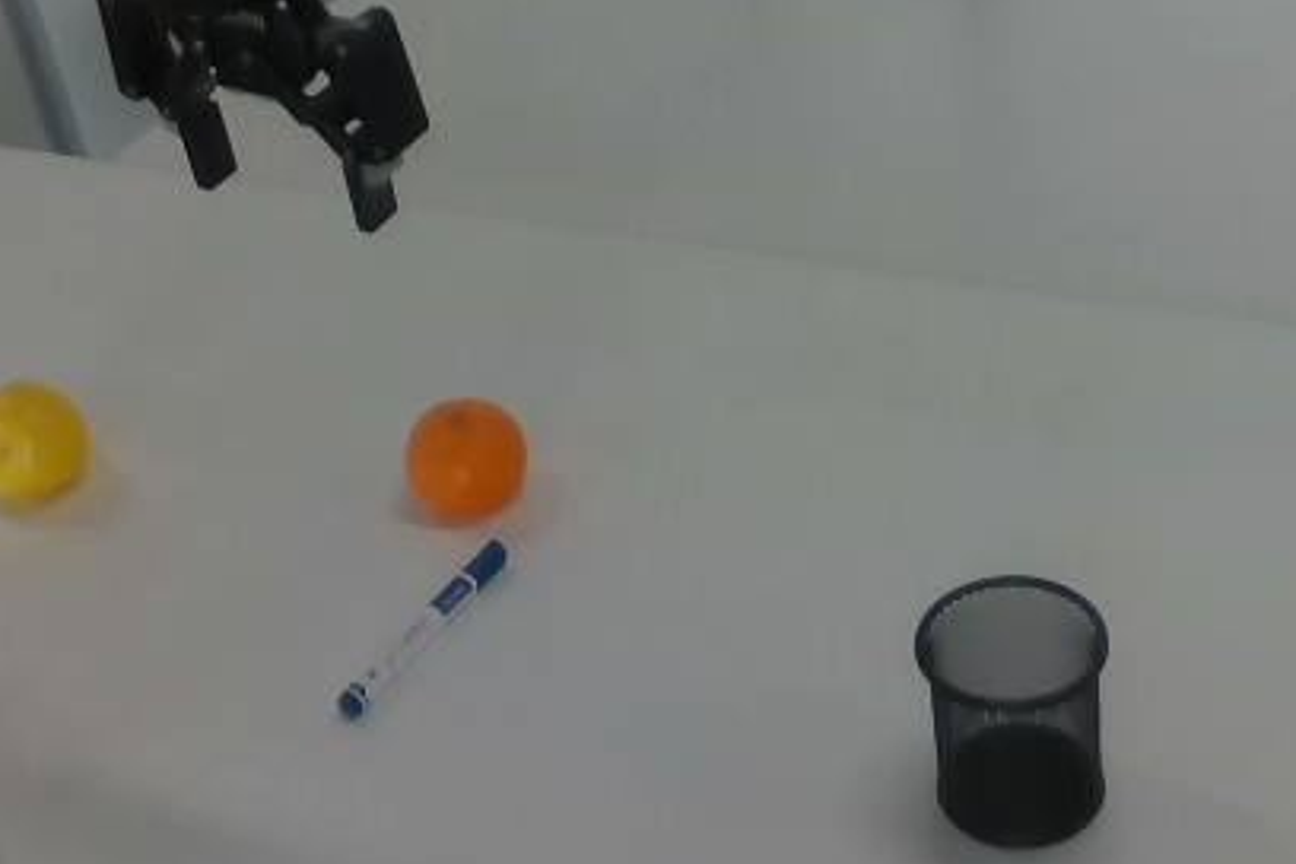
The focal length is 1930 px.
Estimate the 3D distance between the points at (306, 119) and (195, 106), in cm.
8.5
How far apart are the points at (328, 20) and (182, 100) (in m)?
0.098
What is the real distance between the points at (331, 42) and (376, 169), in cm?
6.8
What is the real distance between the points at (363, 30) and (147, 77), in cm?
13.5
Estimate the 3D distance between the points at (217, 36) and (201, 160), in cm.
8.1
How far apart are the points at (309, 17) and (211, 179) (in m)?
0.123
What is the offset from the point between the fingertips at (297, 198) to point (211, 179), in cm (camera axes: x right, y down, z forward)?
-4.2, -1.0, 1.1
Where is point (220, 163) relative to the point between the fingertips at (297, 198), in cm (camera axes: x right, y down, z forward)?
-3.8, -1.7, 1.4
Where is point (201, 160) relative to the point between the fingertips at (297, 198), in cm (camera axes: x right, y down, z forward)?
-4.4, -1.8, 0.2
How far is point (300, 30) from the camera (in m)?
0.793
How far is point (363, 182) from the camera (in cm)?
83.6
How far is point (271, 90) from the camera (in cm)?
81.2
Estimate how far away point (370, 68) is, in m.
0.789
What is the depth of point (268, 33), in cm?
80.0
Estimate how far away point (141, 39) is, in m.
0.850
